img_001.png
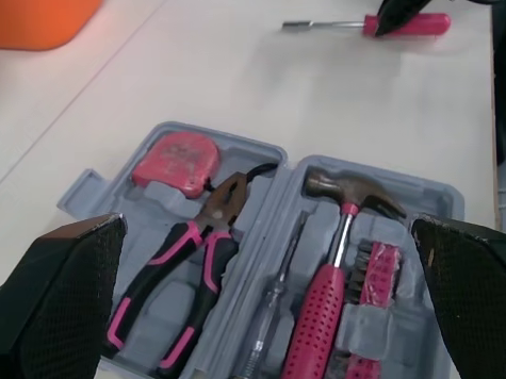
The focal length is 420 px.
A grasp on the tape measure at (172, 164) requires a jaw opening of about 5.9 cm.
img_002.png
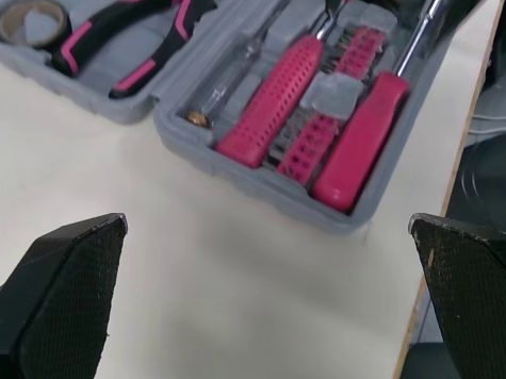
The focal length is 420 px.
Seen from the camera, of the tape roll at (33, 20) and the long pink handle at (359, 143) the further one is the tape roll.
